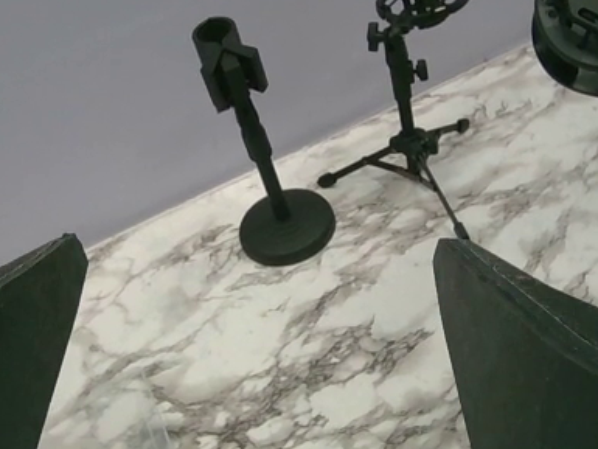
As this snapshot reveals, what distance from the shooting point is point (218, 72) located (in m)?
0.52

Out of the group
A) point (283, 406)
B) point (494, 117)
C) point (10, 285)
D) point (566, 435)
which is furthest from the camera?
point (494, 117)

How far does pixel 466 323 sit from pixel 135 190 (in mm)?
663

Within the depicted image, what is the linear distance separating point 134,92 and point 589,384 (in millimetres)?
656

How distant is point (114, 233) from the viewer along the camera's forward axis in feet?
2.52

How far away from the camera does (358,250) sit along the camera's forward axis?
646 millimetres

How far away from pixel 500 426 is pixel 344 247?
0.55 m

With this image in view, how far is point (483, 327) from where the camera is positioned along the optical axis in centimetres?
11.5

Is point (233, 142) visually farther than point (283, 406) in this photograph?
Yes

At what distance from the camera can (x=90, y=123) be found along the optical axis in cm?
67.1

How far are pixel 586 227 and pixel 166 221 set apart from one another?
47.3cm

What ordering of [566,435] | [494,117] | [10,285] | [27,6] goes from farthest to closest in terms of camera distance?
[494,117]
[27,6]
[10,285]
[566,435]

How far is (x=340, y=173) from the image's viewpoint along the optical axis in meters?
0.71

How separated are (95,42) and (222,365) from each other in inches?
13.98

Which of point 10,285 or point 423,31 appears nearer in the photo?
point 10,285

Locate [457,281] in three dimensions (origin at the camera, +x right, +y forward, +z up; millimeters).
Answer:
(34, 133, -12)

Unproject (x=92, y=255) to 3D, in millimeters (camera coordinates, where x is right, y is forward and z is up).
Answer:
(-256, 752, -38)

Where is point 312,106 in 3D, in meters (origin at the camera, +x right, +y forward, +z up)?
(0.018, 0.777, 0.153)

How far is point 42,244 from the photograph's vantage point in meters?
0.73

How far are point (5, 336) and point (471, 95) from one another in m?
0.76

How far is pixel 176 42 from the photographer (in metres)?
0.66

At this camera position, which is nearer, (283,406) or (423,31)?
(283,406)

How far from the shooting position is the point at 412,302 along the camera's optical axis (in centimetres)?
58.4
